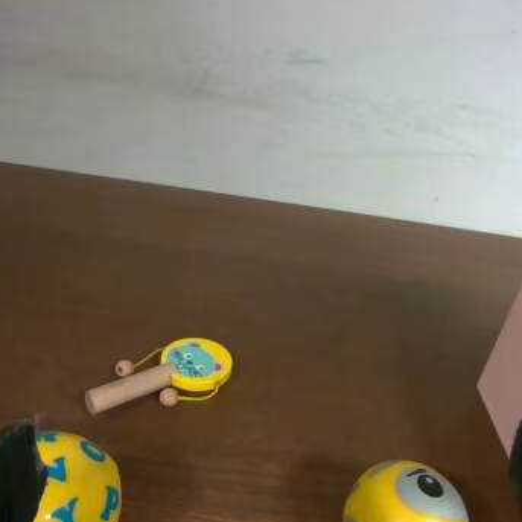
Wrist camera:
<question>How far are you from the wooden handle at [119, 391]? Measure from the fingertips. A rough figure will do. Answer in a sentence.</question>
<answer>The wooden handle at [119, 391] is located 24 centimeters from the end effector's fingertips.</answer>
<question>Give the lateral move that would center the gripper on the yellow one-eyed egg at [404, 507]. A rough figure will do. Answer in a sentence.</question>
<answer>Taken left-right from the claw, the yellow one-eyed egg at [404, 507] is located 5 centimeters to the right.</answer>
<question>Camera frame question: should the TCP go up or down to point at the yellow one-eyed egg at [404, 507]? Answer in a sentence.</question>
<answer>In my own camera frame, to point at the yellow one-eyed egg at [404, 507] I have to go down.</answer>
